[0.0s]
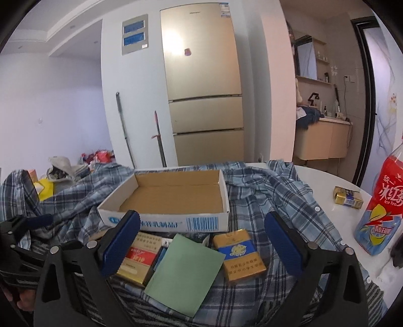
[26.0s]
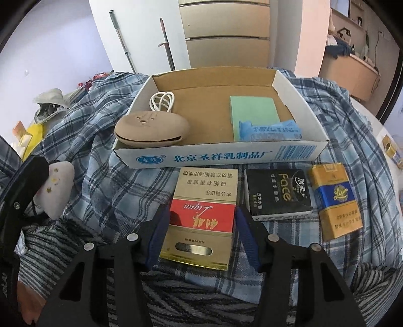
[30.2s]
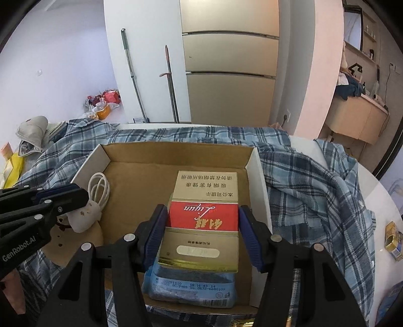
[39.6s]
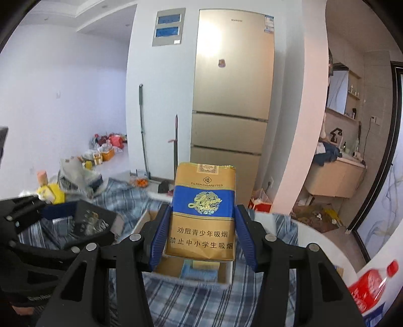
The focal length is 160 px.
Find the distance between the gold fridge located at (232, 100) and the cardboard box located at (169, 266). Approximately 958 millimeters.
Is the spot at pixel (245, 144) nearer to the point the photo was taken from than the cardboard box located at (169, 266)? No.
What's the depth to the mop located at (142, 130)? Approximately 1673 millimeters.
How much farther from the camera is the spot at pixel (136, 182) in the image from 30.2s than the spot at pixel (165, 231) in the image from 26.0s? 101 millimeters.
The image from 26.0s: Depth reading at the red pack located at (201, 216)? Approximately 119 millimeters.
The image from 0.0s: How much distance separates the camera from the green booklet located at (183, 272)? Approximately 155 millimeters.
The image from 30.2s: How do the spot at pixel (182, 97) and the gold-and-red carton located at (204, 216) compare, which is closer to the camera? The gold-and-red carton located at (204, 216).
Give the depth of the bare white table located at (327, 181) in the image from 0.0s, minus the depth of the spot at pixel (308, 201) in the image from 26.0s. 230 millimeters.
